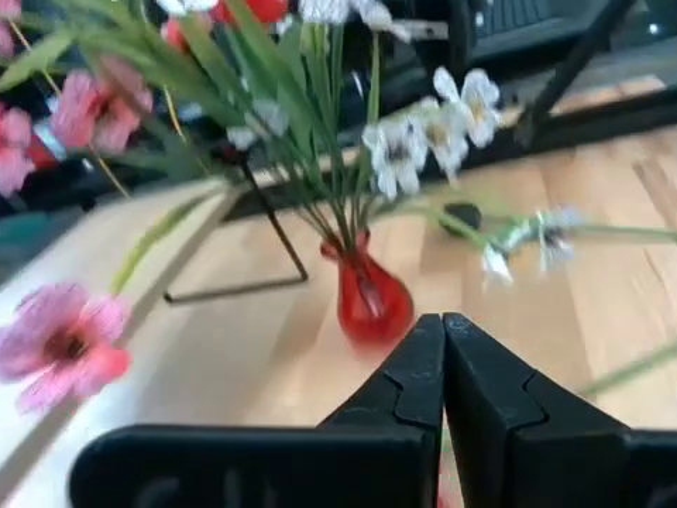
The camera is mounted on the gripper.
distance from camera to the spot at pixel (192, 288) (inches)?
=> 24.7in or so.
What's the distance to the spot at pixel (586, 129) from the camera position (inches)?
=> I'd say 21.5in.
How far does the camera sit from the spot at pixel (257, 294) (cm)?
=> About 55.8cm.
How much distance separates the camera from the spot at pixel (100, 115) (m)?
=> About 0.195m from the camera.
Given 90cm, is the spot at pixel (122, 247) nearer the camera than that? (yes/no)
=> Yes
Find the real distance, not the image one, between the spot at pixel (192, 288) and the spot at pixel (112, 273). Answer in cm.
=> It comes to 25.2cm.
